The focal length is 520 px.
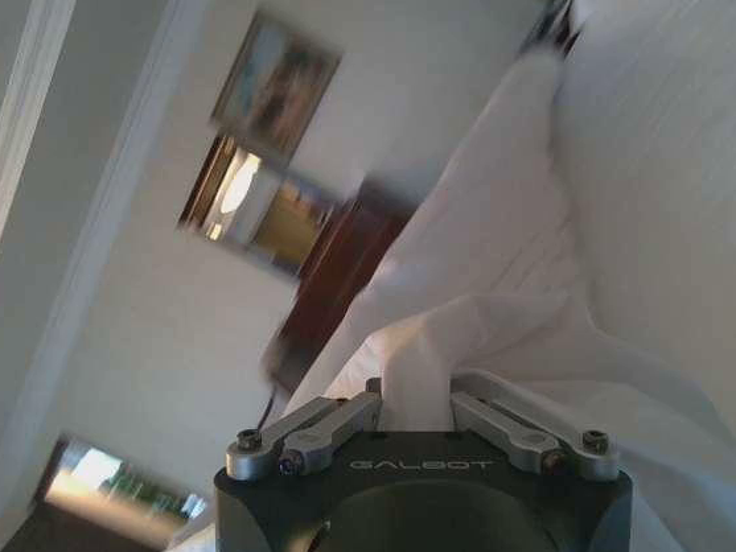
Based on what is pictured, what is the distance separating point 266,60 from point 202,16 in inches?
17.38

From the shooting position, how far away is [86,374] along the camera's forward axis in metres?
3.69

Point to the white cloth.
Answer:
(515,291)

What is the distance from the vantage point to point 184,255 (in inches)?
133.92

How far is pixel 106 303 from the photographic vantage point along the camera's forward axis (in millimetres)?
3504

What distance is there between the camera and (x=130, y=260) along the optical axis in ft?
11.18

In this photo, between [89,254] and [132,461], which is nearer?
[89,254]

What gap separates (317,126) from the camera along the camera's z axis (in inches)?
122.33

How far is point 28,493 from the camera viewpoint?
3.98 meters

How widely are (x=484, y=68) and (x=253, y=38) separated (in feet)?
4.47

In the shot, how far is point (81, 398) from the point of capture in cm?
374.5

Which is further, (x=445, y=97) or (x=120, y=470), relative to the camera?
(x=120, y=470)

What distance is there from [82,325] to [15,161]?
1.45 metres

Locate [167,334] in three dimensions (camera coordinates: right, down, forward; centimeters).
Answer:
(-136.3, 39.9, 353.8)

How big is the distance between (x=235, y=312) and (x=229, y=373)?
0.45 m

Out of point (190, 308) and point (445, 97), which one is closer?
point (445, 97)

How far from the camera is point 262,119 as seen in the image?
10.179ft

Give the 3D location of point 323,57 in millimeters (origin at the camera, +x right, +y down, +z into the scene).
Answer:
(-262, -1279, 2997)
